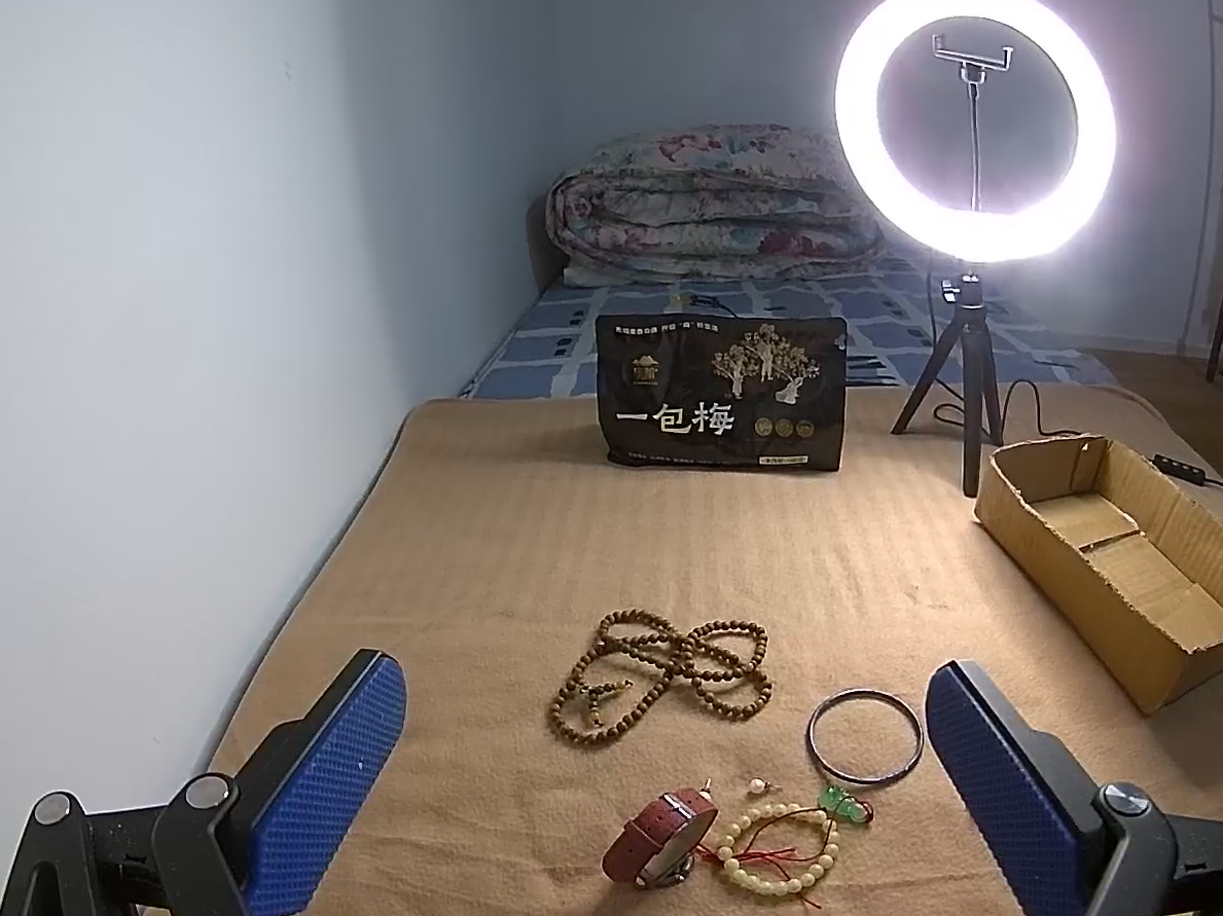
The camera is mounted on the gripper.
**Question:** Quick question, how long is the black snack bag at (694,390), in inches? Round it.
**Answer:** 9

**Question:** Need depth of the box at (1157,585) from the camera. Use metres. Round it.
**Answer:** 0.40

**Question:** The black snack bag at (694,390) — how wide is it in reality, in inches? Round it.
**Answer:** 6

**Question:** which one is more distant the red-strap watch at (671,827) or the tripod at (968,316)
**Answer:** tripod

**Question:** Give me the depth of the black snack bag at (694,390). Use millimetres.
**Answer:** 587

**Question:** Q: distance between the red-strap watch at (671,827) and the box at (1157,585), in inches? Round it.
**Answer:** 17

